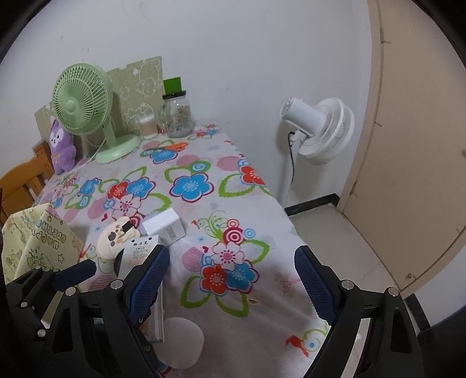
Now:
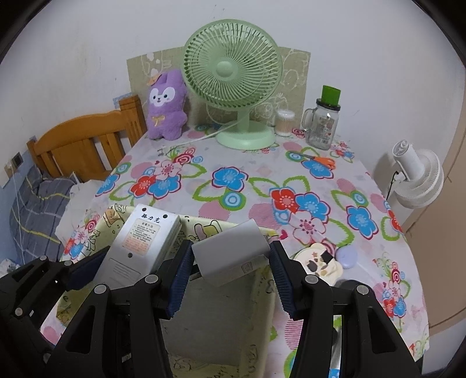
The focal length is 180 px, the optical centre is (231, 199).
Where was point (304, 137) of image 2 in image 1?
[167, 133]
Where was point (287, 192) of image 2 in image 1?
[123, 184]
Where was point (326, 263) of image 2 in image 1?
[124, 232]
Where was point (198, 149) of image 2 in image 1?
[81, 172]
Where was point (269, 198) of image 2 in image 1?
[105, 192]
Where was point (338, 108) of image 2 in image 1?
[183, 93]
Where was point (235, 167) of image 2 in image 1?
[96, 178]
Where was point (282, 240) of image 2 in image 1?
[103, 221]
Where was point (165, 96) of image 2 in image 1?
[58, 137]
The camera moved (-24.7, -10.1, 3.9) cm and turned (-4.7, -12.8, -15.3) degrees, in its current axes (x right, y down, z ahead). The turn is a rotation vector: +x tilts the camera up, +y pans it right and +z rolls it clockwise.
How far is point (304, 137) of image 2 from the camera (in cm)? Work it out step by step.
In image 1: (167, 133)
Lens distortion: too large to triangulate
Depth by eye ~ 51.6 cm
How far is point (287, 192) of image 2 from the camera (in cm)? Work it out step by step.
In image 1: (123, 184)
Lens distortion: too large to triangulate
Depth by eye ~ 33.9 cm
